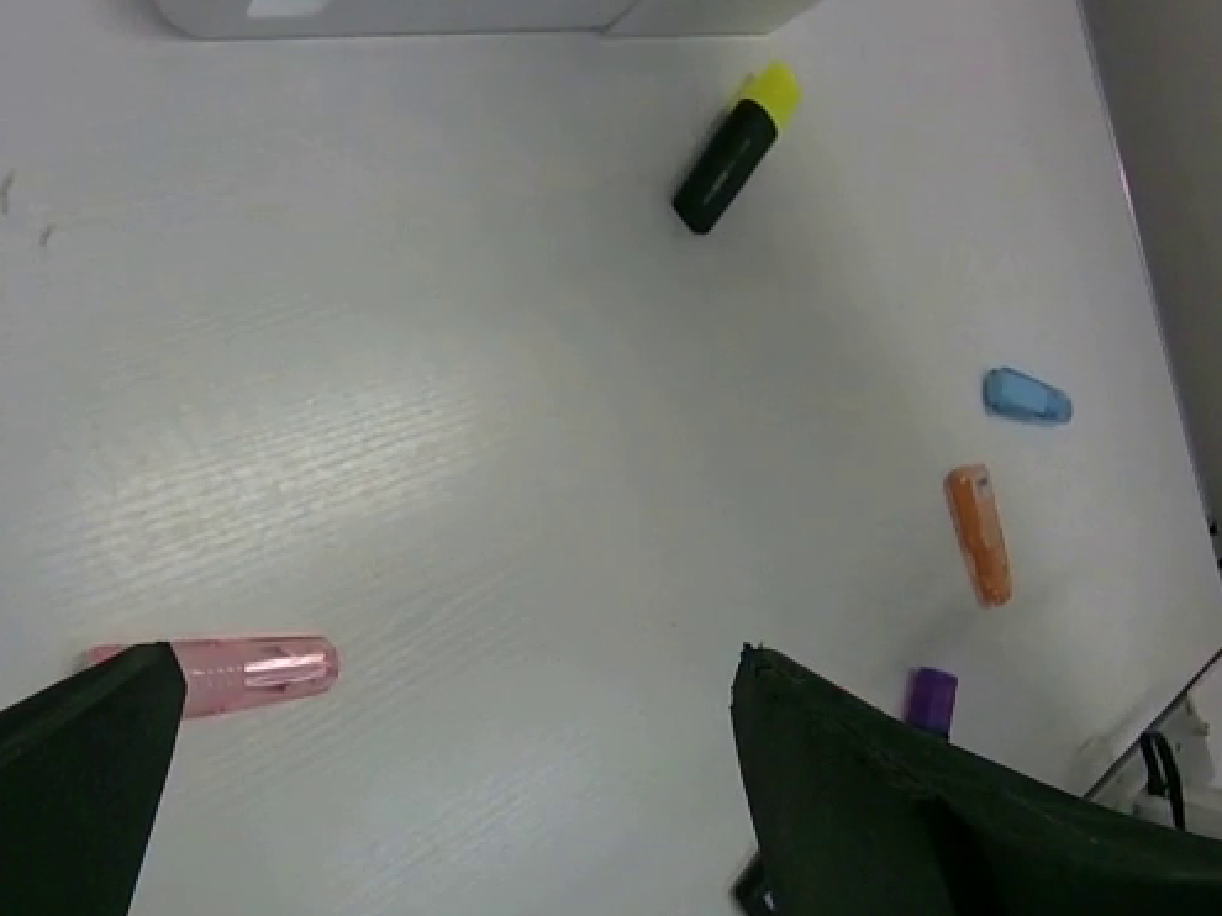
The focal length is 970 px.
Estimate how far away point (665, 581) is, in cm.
44.2
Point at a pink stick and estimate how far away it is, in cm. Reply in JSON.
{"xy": [248, 672], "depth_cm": 32.4}
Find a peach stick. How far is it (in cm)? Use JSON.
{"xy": [976, 532], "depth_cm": 56.3}
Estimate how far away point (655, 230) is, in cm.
45.4
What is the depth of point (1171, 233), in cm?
78.0
